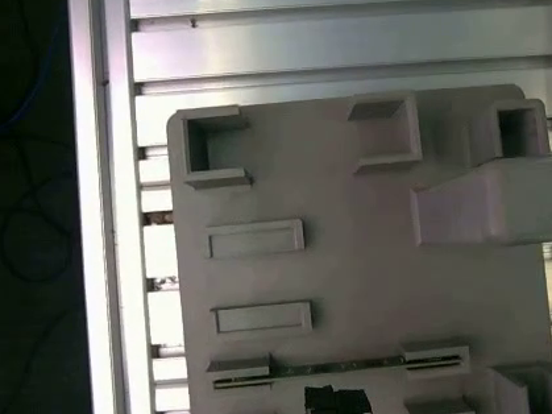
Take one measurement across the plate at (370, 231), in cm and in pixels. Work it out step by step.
Actual size ≈ 21.8 cm
Edges: (180, 284), (544, 261)
Size in pixels = √((544 − 180)² + (284 − 261)²) = 365 px
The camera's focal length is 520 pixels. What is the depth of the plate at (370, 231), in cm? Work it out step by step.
Distance = focal length × actual size / size in pixels = 520 × 21.8 / 365 = 31.1 cm
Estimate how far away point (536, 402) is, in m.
0.289
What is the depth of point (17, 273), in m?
1.124
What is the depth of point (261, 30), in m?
0.322
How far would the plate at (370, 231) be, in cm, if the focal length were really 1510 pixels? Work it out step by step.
Distance = focal length × actual size / size in pixels = 1510 × 21.8 / 365 = 90.2 cm
